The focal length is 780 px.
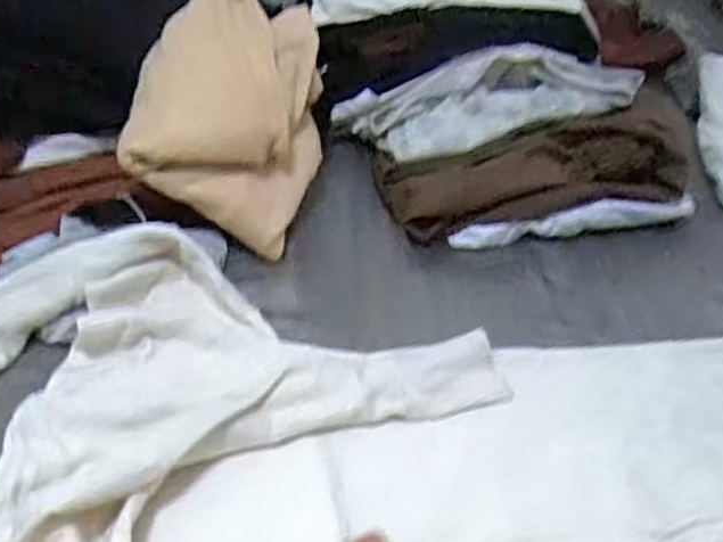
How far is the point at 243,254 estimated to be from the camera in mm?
682

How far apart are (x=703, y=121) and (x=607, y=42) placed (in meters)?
0.218

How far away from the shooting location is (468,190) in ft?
2.424

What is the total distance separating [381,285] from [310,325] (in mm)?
85

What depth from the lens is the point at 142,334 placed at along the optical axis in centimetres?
58.3

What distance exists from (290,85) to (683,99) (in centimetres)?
51.3

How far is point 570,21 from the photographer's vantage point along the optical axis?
2.781 feet

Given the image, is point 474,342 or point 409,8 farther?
point 409,8

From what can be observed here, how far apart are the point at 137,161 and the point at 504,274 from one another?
332 mm

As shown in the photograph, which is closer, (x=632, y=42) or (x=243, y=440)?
(x=243, y=440)

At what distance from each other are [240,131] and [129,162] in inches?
3.72

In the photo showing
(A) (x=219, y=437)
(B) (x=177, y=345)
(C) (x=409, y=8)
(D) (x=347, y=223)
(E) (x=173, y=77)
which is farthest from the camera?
(C) (x=409, y=8)

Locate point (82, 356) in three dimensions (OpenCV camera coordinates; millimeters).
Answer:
(-208, 64, 577)

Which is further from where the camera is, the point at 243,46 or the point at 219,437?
the point at 243,46

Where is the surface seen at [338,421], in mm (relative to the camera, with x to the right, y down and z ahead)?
(-16, 104, 534)

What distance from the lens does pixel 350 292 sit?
26.30 inches

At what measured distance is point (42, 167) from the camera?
0.687 meters

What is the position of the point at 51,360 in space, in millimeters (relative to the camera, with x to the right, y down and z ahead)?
(-231, 67, 577)

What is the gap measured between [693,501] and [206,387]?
0.335 m

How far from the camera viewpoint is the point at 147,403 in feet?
1.746

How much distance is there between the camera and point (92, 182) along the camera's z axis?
0.707 metres

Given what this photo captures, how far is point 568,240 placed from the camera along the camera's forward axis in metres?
0.729

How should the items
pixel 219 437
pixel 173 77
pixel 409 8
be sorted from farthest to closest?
pixel 409 8 > pixel 173 77 > pixel 219 437
